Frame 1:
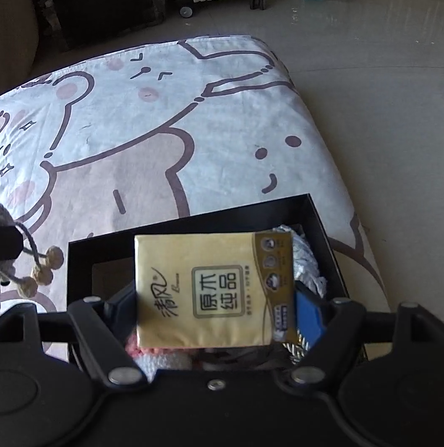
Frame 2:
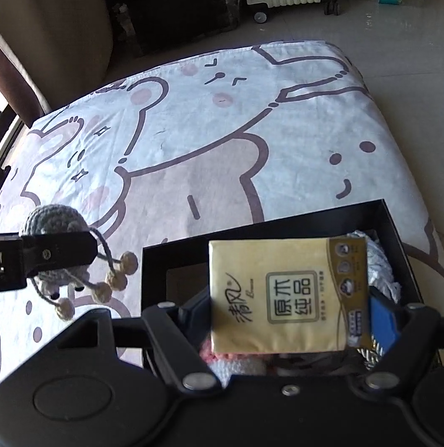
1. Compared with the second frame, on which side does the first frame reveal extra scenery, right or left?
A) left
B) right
B
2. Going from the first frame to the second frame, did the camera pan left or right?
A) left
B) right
A
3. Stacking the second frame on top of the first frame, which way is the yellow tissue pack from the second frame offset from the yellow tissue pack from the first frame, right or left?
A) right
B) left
A
